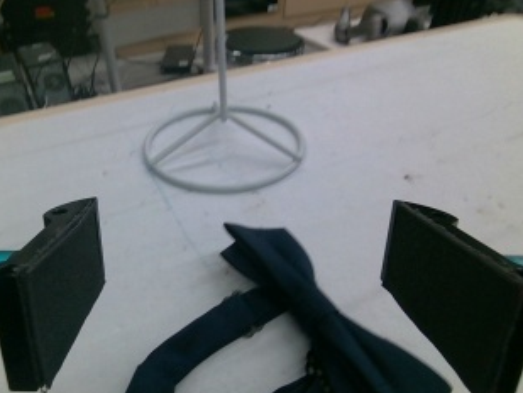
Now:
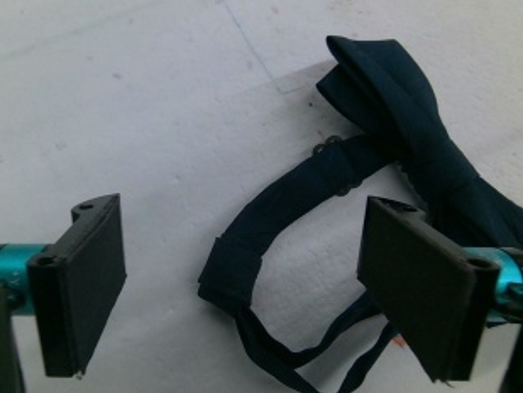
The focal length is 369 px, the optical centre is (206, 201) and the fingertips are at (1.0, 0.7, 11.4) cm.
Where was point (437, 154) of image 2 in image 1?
[306, 296]
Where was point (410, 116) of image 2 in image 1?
[285, 271]
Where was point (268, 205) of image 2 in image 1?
[184, 342]
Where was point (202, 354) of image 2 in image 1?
out of view
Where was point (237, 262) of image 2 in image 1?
[153, 390]
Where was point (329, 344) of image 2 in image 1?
out of view
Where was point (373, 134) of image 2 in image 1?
[263, 286]
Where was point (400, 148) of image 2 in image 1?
[283, 294]
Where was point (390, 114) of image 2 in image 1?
[269, 270]
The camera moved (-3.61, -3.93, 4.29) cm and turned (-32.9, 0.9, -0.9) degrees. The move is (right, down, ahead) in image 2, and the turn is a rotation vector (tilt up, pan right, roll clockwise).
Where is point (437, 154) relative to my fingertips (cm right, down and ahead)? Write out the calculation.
Match in image 1: (306, 296)
Lens distortion: small
Without the rotation = (306, 296) rotated by (32.9, -0.9, 0.9) degrees = (302, 79)
Parallax in x = 302 − 437 = -135 px
Pixels from centre = 302 − 206 = 96 px
Depth = (focal length × move right − pixels from centre × move ahead) ÷ parallax = (369 × (-3.61) − 96 × 4.29) ÷ (-135) = (-1332.09 − 411.84) ÷ (-135) = -1743.93 ÷ (-135) = 12.9 cm
Right of the camera = (x − centre x) × depth ÷ focal length = (437 − 206) × 12.9 ÷ 369 = 8.1 cm
Down from the camera = (y − centre y) × depth ÷ focal length = (154 − 201) × 12.9 ÷ 369 = -1.6 cm
Offset = (right, down, depth) − fingertips = (8.1, -1.6, 12.9) − (1.0, 0.7, 11.4) = (7.1, -2.3, 1.5) cm
Between the fingers? no
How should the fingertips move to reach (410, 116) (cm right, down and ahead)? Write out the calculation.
Match in image 1: (285, 271)
Lens distortion: small
Without the rotation = (285, 271) rotated by (32.9, -0.9, 0.9) degrees = (284, 52)
Parallax in x = 284 − 410 = -126 px
Pixels from centre = 284 − 206 = 78 px
Depth = (focal length × move right − pixels from centre × move ahead) ÷ parallax = (369 × (-3.61) − 78 × 4.29) ÷ (-126) = (-1332.09 − 334.62) ÷ (-126) = -1666.71 ÷ (-126) = 13.2 cm
Right of the camera = (x − centre x) × depth ÷ focal length = (410 − 206) × 13.2 ÷ 369 = 7.3 cm
Down from the camera = (y − centre y) × depth ÷ focal length = (116 − 201) × 13.2 ÷ 369 = -3.0 cm
Offset = (right, down, depth) − fingertips = (7.3, -3.0, 13.2) − (1.0, 0.7, 11.4) = (6.3, -3.7, 1.8) cm
Between the fingers? no
